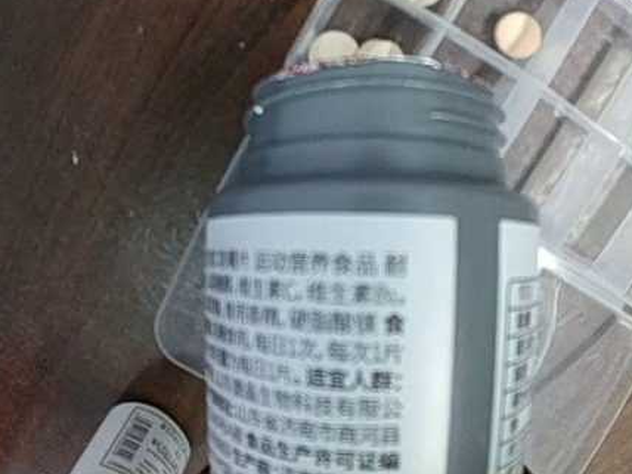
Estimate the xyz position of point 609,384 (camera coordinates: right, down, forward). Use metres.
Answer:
(0.099, 0.051, 0.144)

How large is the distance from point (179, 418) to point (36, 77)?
12.4cm

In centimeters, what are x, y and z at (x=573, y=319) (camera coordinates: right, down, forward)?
(7.8, 2.6, 13.6)

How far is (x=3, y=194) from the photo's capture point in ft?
0.47

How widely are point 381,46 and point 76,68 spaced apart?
8.5 centimetres

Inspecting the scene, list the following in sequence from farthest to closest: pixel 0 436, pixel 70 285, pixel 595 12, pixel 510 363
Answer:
pixel 0 436
pixel 70 285
pixel 595 12
pixel 510 363

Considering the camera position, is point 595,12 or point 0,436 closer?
point 595,12

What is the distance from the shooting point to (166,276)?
0.15m

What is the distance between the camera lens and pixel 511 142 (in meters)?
0.12

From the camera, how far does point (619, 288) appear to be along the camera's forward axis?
0.419 feet

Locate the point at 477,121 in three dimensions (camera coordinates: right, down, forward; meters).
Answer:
(0.022, -0.016, 0.064)

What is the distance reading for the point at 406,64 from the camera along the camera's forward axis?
0.199 feet

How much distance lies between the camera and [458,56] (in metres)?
0.11

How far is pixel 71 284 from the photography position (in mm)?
152

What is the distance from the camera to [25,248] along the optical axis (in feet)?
0.49

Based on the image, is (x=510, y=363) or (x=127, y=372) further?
(x=127, y=372)

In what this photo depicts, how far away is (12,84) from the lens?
0.422 ft

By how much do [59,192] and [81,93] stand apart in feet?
0.10

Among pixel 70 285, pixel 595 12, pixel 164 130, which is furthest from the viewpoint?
pixel 70 285

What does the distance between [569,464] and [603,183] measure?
111 millimetres

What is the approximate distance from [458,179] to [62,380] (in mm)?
170

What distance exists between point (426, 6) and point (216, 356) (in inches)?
3.55

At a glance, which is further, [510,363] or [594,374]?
[594,374]
